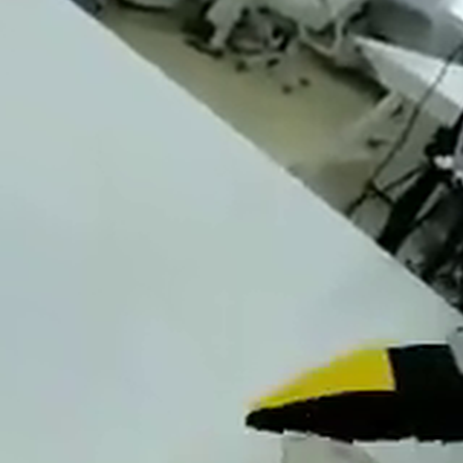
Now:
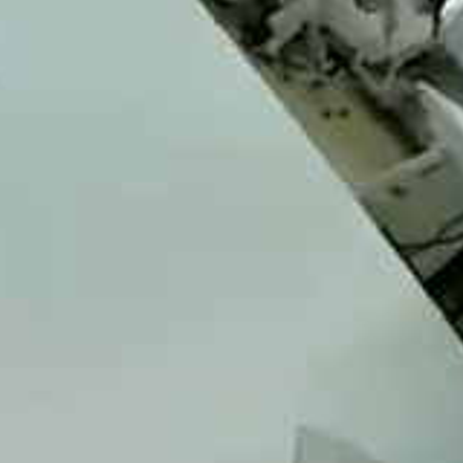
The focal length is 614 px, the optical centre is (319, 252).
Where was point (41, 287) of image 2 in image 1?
[29, 314]
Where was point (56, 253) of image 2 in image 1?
[35, 286]
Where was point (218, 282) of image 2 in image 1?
[169, 274]
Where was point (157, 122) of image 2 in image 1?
[96, 160]
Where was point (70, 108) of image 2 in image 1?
[22, 172]
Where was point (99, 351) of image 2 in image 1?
[81, 347]
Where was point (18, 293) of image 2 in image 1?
[13, 322]
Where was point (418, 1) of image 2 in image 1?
out of view
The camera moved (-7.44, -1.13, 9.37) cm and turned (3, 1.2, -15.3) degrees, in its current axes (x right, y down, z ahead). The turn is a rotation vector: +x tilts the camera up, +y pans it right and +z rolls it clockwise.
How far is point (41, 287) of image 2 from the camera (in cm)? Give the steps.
In image 1: (29, 314)
Lens distortion: too large to triangulate
Depth by eye ≈ 29.8 cm
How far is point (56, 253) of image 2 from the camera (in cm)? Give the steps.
In image 1: (35, 286)
Lens distortion: too large to triangulate
Depth by eye ≈ 32.3 cm
